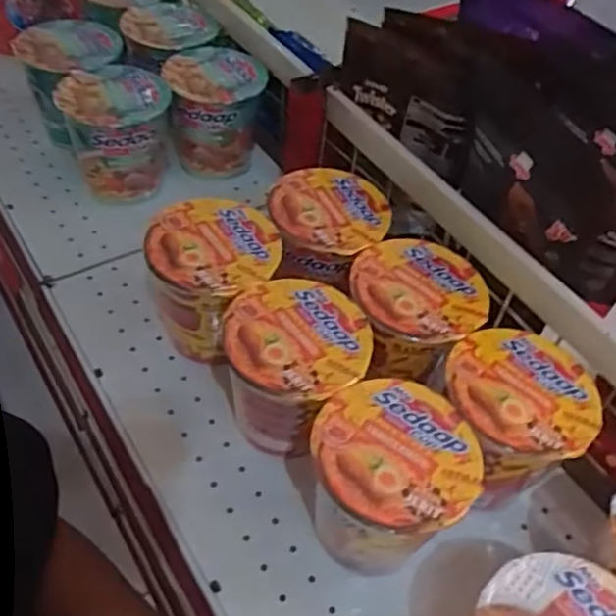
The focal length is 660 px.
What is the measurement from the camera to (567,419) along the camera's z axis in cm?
44.8

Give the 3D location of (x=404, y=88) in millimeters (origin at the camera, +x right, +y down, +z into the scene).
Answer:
(89, -201, 601)

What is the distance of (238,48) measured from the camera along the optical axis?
0.71 metres

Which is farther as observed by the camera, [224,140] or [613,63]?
[224,140]

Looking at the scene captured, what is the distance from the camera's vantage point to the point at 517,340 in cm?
49.1

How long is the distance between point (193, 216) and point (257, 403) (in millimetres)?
171

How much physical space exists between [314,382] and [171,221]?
7.39 inches

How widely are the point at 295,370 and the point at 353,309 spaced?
0.232 feet

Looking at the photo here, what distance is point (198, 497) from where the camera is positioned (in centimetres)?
50.0

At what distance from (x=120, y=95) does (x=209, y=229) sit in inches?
7.95

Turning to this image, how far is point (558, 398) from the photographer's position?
461 mm

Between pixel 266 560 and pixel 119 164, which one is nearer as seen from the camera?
pixel 266 560

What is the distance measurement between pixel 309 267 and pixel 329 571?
0.24 meters

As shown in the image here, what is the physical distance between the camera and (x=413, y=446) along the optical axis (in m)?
0.42

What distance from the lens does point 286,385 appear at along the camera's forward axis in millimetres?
443

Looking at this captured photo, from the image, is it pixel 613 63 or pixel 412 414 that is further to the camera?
pixel 613 63

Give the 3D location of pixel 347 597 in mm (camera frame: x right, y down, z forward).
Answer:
(28, 204, 462)

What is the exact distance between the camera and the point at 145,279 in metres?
0.63

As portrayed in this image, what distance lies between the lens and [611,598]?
37.1 cm

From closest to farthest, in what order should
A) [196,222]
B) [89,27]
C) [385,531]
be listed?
[385,531]
[196,222]
[89,27]

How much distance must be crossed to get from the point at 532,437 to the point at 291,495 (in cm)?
18.6

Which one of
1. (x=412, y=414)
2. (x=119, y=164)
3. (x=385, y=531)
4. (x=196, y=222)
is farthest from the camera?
(x=119, y=164)

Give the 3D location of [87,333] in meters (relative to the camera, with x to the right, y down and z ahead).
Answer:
(-0.200, 0.023, 0.595)
